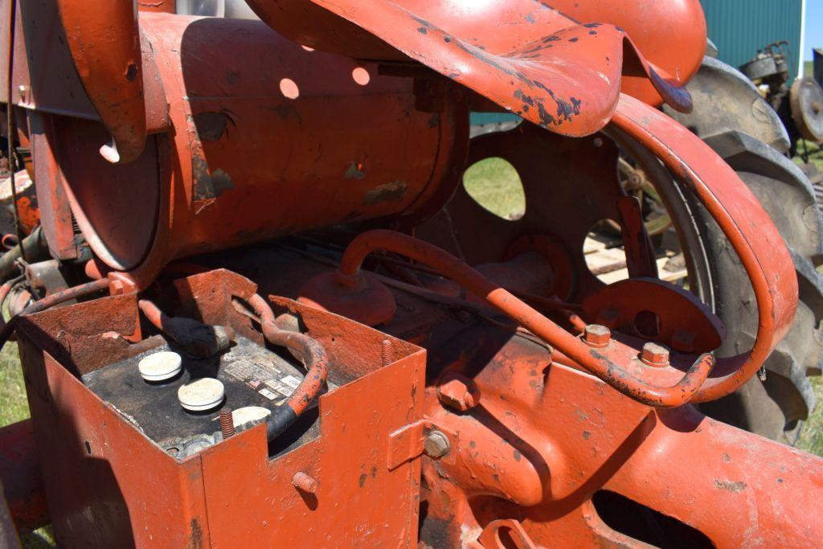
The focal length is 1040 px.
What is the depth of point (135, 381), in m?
1.061
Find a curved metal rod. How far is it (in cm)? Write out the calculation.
Position in the image: (520, 315)
Opposite edges: (355, 239), (691, 398)
Size in the image = sqrt((691 - 355)^2 + (398 - 239)^2) = 372 px
Physical size ≈ 35.0 cm
Depth = focal length * physical size / size in the image = 1040 * 35.0 / 372 = 97.8 cm
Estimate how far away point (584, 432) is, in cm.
101.3
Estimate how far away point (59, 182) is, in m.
1.194
